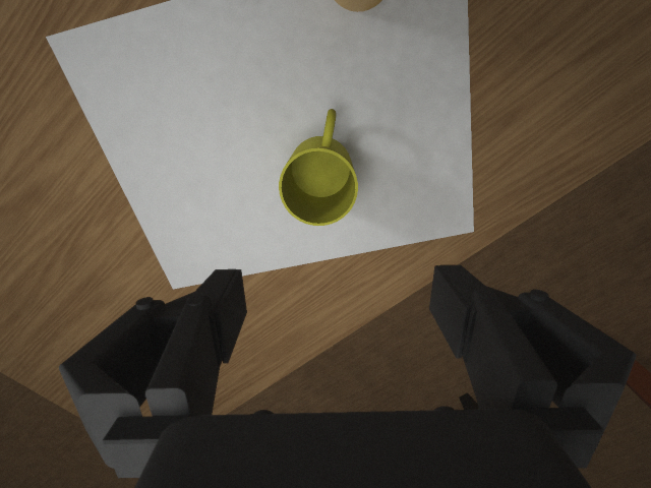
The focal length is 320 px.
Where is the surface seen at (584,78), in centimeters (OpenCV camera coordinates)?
(31.7, -20.3, 38.9)

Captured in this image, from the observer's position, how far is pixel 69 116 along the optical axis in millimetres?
414

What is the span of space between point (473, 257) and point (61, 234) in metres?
1.31

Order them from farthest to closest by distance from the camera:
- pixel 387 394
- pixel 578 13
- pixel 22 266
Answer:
pixel 387 394 > pixel 22 266 > pixel 578 13

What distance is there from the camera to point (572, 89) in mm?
394

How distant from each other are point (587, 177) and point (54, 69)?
27.98 inches

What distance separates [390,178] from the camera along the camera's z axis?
44.3cm

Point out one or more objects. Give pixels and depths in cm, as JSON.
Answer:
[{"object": "mug", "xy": [319, 179], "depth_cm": 44.0}]

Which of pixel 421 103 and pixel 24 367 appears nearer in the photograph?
pixel 421 103

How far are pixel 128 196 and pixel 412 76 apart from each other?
42.1 cm

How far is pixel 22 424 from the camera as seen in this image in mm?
1799

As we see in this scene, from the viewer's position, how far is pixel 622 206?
1.21 metres

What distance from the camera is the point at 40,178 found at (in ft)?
1.48

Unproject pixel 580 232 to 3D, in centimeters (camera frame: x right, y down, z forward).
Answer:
(101.3, -4.7, 126.0)

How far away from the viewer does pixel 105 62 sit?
38.6 cm

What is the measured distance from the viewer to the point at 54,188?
45.6cm

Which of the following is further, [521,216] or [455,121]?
[521,216]

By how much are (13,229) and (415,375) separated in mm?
1609
